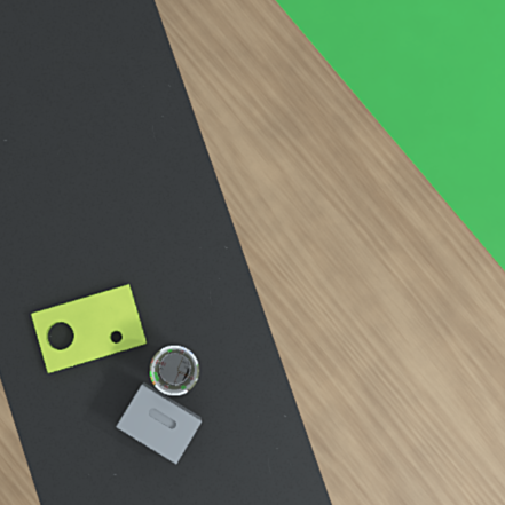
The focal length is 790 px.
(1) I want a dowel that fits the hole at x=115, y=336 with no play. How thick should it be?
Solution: 1.3 centimeters
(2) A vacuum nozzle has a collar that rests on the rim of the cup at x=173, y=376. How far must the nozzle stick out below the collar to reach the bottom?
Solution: 5.8 centimeters
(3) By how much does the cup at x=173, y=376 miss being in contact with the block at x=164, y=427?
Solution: 0.7 centimeters
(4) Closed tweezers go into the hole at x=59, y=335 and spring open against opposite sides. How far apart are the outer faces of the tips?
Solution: 2.9 centimeters
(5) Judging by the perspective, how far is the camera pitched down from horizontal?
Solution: 82 degrees
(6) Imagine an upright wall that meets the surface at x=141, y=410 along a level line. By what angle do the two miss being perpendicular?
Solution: 0 degrees
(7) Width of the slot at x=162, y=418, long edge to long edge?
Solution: 0.9 centimeters
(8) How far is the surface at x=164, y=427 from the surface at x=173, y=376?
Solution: 6.1 centimeters
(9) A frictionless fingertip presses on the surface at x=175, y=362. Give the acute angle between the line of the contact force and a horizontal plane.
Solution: 89 degrees
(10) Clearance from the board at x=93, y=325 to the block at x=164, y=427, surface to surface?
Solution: 3.7 centimeters
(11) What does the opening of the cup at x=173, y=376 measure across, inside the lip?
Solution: 4.2 centimeters
